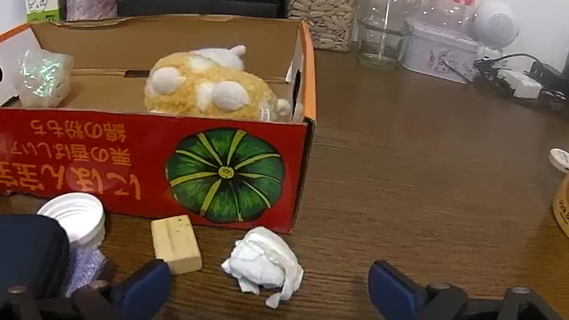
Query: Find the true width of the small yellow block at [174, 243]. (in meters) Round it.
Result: I'd put it at 0.02 meters.
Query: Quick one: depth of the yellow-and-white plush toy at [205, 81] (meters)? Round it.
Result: 0.25 meters from the camera.
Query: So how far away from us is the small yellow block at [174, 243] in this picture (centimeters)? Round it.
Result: I'd estimate 18 centimeters.
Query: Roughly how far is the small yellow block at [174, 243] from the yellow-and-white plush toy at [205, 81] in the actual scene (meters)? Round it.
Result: Estimated: 0.13 meters.
